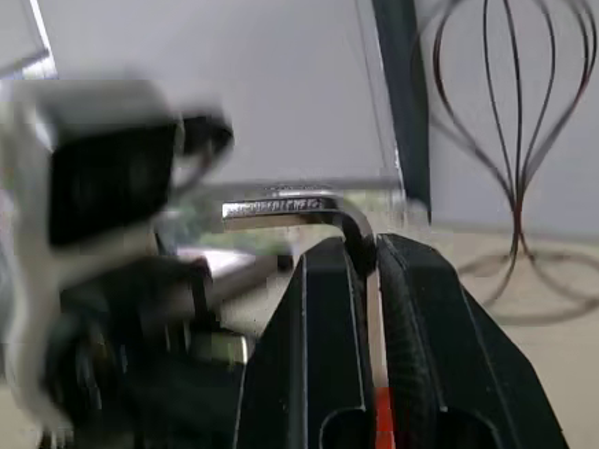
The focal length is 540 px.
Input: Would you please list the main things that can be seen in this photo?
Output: I can see a bent metal hex key between two black gripper jaws, a blurry white and black device on the left, thin dark looped wires on the right, and a bit of something red at the bottom.
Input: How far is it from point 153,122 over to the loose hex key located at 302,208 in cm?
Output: Approximately 7.2cm.
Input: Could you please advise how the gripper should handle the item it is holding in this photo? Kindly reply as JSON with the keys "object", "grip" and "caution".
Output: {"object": "L-shaped metal hex key", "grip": "Keep a firm, steady hold on the shaft between the two jaws", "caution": "Avoid letting it twist or slip, as the smooth metal can rotate in the grip"}
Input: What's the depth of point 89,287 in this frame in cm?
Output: Approximately 15.6cm.
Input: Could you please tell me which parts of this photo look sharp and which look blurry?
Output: The gripper jaws and the item between them are fairly sharp, while the background, especially the left side, is blurry.
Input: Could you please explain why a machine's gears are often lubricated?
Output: Lubrication reduces friction and wear between the gear teeth and helps carry away heat.
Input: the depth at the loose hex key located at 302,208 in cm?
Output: Approximately 10.2cm.
